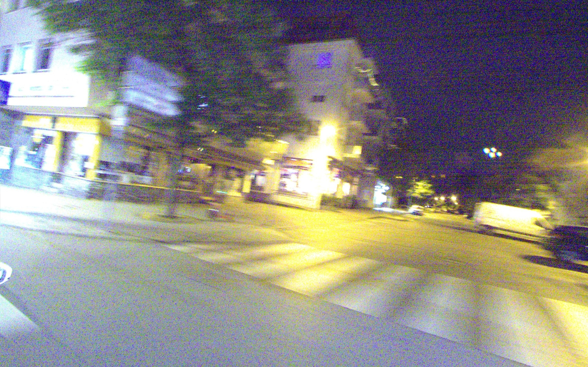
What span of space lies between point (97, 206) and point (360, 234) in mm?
10767

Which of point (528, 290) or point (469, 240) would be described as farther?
point (469, 240)

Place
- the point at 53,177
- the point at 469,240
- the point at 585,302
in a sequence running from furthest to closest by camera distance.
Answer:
the point at 469,240 > the point at 53,177 > the point at 585,302

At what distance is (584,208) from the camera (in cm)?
3000

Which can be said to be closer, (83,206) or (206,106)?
(206,106)

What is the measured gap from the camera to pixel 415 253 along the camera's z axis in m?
10.2

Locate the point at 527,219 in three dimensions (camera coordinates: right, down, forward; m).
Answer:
(18.37, 2.14, 23.86)

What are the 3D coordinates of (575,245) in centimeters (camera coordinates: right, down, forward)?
(1198, 220, 1290)

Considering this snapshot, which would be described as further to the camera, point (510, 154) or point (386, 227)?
point (510, 154)

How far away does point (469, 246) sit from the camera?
1448cm

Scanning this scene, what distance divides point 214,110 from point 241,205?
1079 centimetres

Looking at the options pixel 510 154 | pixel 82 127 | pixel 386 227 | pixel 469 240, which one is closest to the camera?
pixel 82 127

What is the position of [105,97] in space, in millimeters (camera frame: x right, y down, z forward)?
(-6883, -3300, 10943)

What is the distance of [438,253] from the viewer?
10638 mm

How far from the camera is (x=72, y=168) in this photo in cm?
1346

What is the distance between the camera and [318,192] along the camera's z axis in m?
25.6

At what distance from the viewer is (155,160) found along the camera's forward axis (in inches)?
571

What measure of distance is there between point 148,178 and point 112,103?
13.4 ft

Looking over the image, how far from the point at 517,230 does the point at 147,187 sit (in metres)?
26.7

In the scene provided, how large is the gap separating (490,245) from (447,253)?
7.04 meters

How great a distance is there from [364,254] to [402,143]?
985 inches

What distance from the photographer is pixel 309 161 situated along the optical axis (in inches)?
1040

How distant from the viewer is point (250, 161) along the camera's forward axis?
19.4 m
